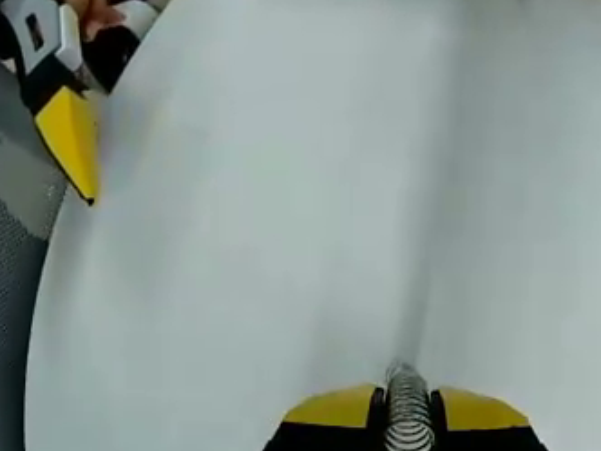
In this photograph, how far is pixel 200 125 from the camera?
268 mm

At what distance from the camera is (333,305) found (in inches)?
8.32

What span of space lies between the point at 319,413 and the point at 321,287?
12.7 cm

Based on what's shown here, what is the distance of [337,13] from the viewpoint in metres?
0.28

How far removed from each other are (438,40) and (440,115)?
0.07 m

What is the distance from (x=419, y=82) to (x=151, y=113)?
206 millimetres

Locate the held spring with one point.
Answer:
(408, 428)

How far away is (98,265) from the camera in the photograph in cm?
24.8

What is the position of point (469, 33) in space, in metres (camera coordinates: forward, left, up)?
(0.259, -0.128, 0.157)

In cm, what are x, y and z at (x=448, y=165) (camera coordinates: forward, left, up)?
(22.6, -9.1, 3.8)

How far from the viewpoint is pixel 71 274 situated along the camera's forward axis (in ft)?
0.82

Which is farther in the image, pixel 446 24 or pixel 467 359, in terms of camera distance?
pixel 446 24

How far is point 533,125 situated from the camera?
0.22m

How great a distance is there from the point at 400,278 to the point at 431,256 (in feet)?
0.07

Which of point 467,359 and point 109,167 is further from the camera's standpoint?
point 109,167

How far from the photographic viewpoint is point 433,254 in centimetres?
21.0

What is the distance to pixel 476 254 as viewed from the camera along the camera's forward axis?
0.20 meters
